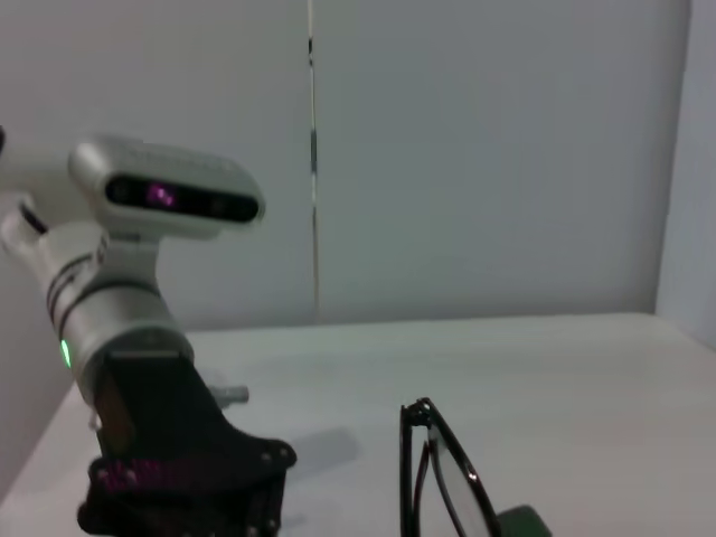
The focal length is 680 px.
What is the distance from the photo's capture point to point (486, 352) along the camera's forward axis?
27.06 inches

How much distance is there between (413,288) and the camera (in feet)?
2.440

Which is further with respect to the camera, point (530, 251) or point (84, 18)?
point (530, 251)

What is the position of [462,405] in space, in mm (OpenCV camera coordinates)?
(84, 117, 585)

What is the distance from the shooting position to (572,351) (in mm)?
696

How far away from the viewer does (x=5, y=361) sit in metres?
0.690

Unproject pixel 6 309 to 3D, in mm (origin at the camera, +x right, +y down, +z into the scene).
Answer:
(-353, 38, 672)

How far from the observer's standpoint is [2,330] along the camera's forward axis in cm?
67.8

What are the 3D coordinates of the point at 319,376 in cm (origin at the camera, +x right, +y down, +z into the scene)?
(-4.3, 9.9, 63.0)

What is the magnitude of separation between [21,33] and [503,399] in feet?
1.730

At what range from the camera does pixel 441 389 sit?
612mm

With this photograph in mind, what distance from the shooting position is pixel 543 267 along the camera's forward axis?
761mm

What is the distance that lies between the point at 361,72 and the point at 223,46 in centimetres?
13.0

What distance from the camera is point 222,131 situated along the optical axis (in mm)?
650

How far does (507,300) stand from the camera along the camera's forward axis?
76.9 cm

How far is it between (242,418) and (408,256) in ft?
0.871

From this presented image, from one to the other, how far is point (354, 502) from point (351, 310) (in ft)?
1.005

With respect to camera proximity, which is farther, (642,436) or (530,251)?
(530,251)

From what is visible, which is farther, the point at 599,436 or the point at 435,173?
the point at 435,173

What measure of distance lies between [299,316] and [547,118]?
0.332m

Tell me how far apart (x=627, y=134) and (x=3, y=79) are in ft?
1.990
